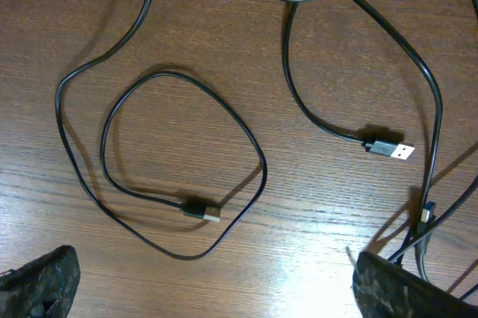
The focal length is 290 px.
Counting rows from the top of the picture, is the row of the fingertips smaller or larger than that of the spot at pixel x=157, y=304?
Smaller.
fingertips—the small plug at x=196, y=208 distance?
13.8 centimeters.
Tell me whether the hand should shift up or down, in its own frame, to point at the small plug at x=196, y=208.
Down.
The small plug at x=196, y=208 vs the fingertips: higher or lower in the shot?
Higher.
